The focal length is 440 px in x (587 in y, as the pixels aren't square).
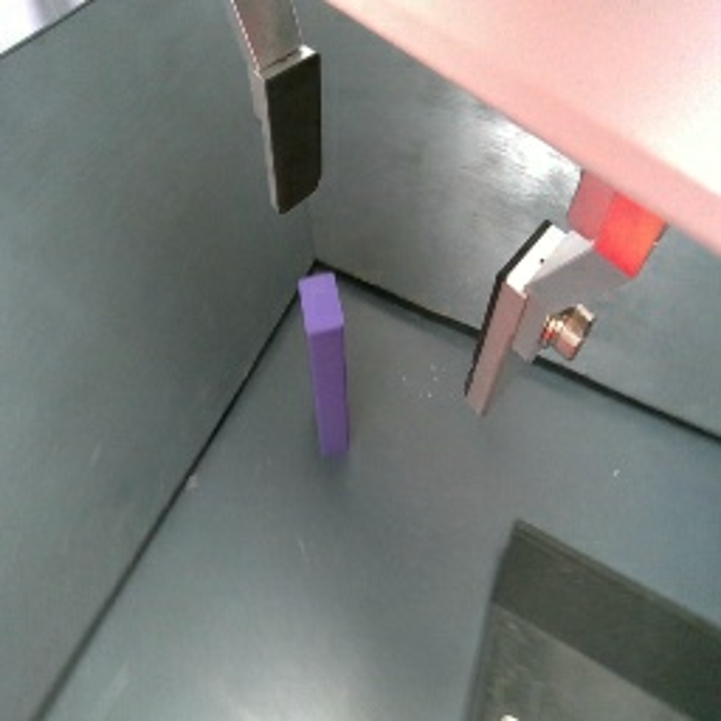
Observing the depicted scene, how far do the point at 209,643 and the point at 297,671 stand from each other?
0.054m

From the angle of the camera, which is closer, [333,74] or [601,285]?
[601,285]

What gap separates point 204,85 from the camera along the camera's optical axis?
0.341m

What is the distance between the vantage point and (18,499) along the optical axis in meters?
0.240

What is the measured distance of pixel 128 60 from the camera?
1.003ft

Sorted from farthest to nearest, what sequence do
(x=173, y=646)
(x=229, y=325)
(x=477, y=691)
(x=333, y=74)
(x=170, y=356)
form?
(x=333, y=74)
(x=229, y=325)
(x=170, y=356)
(x=173, y=646)
(x=477, y=691)

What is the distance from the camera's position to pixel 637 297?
30.3cm

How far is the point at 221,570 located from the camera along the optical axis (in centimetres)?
27.9

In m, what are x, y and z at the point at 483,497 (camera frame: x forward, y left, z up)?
(0.297, -0.088, -0.068)

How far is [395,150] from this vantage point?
14.29 inches

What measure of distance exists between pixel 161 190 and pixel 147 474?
148mm

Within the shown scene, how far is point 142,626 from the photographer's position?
264 millimetres

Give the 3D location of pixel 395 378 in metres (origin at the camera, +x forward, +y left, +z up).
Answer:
(0.344, -0.034, -0.009)

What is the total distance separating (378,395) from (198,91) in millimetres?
224

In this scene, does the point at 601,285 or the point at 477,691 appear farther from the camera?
the point at 477,691

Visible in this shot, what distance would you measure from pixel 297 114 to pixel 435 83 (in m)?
0.251

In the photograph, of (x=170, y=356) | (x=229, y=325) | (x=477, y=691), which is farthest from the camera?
(x=229, y=325)

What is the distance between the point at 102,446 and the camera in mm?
270

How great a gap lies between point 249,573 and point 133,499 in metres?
0.081

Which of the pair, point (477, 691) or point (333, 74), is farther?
point (333, 74)

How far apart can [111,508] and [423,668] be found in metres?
0.201

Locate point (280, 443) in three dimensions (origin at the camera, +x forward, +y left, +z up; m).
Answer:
(0.320, 0.052, -0.043)

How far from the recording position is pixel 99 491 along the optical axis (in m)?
0.267
